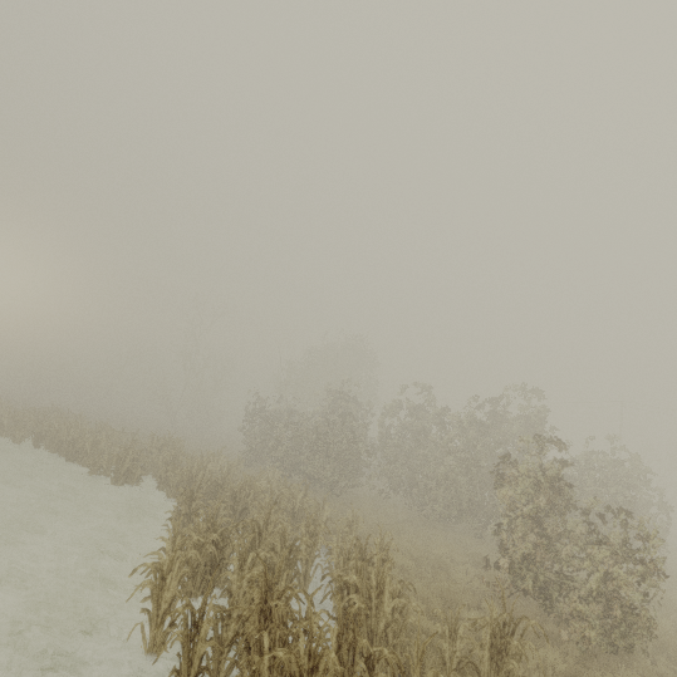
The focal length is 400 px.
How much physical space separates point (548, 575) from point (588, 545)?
1157 mm

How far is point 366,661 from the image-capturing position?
4.73 metres

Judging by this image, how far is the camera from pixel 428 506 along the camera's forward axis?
18309 mm

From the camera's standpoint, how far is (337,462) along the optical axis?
21866mm

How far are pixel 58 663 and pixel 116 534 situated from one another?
21.6 feet

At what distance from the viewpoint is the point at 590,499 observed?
9.70 meters

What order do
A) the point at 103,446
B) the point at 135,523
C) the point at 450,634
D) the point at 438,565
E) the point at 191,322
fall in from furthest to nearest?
the point at 191,322 > the point at 103,446 > the point at 135,523 > the point at 438,565 > the point at 450,634

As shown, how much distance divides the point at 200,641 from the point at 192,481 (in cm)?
1074

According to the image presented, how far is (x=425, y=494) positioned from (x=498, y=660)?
47.7ft

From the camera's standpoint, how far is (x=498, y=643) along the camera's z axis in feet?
18.6

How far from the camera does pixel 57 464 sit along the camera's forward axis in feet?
65.1

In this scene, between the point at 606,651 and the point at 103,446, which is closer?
the point at 606,651

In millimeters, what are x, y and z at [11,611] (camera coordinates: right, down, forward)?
(-6077, 5116, 7673)

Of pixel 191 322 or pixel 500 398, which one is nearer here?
pixel 500 398

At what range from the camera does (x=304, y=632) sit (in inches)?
204

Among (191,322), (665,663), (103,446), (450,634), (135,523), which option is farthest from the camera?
(191,322)

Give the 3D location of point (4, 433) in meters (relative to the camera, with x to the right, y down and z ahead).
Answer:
(-18.04, 5.26, 22.21)

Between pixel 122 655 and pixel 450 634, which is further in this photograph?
pixel 122 655

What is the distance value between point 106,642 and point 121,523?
7215mm

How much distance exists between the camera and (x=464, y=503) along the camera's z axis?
17.0m

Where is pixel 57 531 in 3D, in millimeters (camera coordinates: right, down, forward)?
(-8161, 5675, 11920)

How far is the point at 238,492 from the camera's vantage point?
43.4 ft
